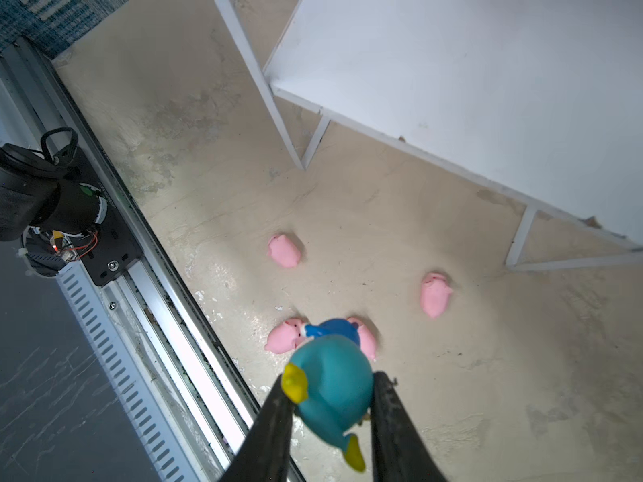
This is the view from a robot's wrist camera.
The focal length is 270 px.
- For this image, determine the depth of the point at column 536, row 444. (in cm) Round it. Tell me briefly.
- 29 centimetres from the camera.
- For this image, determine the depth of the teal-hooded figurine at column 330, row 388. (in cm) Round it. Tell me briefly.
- 8 centimetres from the camera.
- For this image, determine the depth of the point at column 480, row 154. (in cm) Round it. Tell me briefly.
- 18 centimetres from the camera.
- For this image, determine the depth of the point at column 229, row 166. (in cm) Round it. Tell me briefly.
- 38 centimetres from the camera.
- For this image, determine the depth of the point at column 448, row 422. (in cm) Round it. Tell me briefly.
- 31 centimetres from the camera.
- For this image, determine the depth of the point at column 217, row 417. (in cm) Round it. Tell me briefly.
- 34 centimetres from the camera.
